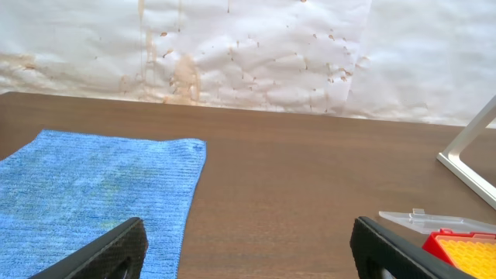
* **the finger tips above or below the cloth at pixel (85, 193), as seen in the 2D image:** below
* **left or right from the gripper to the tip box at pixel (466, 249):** right
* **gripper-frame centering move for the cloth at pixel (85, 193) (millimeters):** left 220, then down 136
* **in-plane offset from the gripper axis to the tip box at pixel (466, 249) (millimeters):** right 199, then down 117
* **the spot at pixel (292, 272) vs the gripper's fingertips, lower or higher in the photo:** lower
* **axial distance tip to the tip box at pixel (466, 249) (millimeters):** 102
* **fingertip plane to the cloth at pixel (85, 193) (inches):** 7.1
